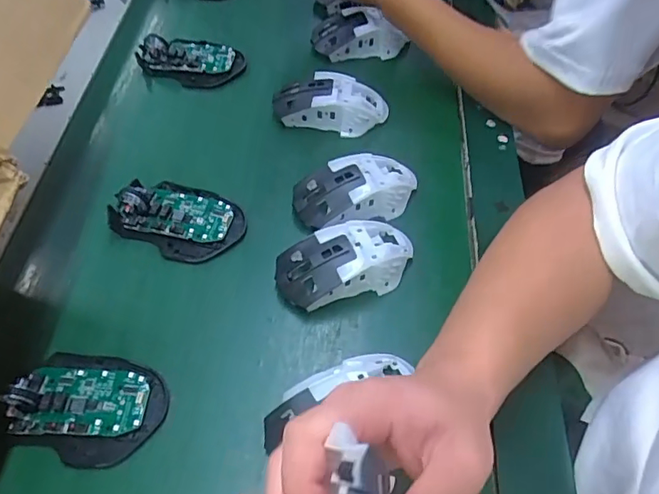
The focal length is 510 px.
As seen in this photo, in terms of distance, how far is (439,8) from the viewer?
1.650ft

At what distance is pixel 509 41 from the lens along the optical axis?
0.49 m

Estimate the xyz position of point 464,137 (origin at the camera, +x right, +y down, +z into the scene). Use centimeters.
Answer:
(13.9, -11.3, 52.9)

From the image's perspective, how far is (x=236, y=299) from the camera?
1.374ft

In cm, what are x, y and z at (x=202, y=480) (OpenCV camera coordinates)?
(-8.4, 15.5, 34.3)

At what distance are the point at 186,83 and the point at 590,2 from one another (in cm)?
40.2

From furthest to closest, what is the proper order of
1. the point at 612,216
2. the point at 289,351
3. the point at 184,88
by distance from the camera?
the point at 184,88
the point at 289,351
the point at 612,216

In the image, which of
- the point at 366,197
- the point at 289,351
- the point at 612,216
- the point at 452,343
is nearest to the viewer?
the point at 452,343

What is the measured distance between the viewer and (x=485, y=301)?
1.096 ft

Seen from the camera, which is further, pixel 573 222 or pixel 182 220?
pixel 182 220

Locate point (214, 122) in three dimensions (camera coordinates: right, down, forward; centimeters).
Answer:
(-12.3, -13.4, 55.8)

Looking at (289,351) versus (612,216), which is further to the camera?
(289,351)

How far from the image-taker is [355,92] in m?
0.52

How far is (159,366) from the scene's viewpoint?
387mm

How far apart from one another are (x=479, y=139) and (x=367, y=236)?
188 mm

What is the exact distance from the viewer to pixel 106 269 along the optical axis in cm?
43.9

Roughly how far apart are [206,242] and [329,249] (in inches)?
4.49

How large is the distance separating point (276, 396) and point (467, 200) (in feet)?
0.83

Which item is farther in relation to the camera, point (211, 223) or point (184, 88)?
point (184, 88)

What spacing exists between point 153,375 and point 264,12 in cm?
46.9

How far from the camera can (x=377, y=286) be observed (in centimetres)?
42.3

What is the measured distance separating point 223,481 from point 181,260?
0.18m

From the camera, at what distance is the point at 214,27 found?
0.66 m
